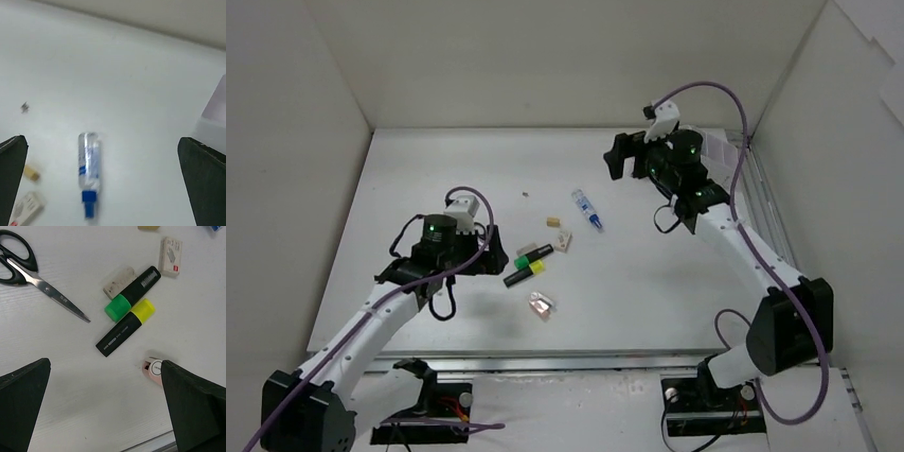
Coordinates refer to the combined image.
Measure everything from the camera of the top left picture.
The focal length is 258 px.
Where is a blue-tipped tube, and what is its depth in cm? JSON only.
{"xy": [89, 172], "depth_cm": 38.3}
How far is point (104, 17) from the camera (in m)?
0.570
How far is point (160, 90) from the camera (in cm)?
46.7
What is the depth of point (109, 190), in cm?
39.3
